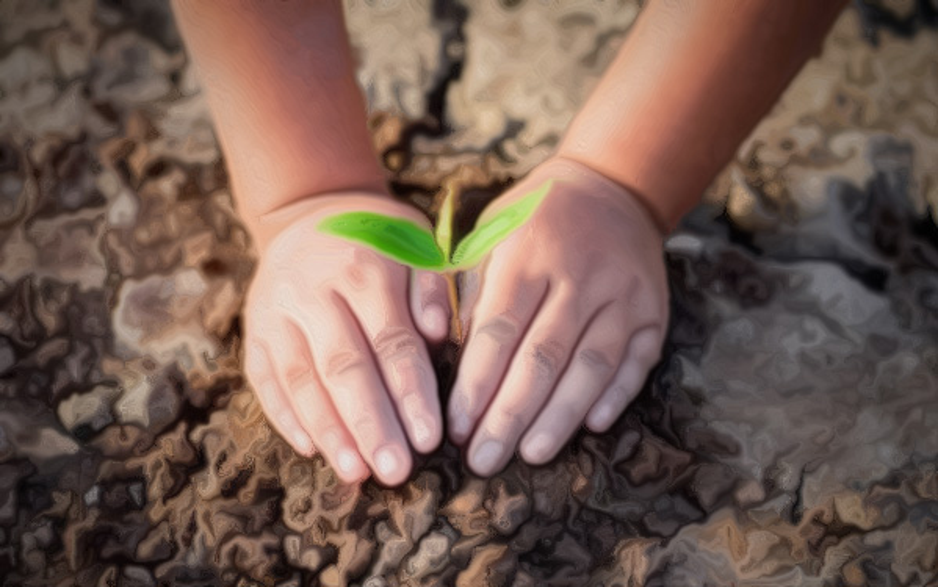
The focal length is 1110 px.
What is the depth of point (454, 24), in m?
0.567
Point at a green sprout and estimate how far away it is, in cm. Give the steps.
Pixel: (434, 243)
Edge pixels: (321, 230), (528, 218)
Span in the image = sqrt((528 - 321)**2 + (230 - 218)**2) = 207 px
True span ~ 8.5 cm
Distance = focal length * true span / span in the image = 1110 * 8.5 / 207 = 45.6 cm
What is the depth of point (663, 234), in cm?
48.0
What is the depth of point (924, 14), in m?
0.551
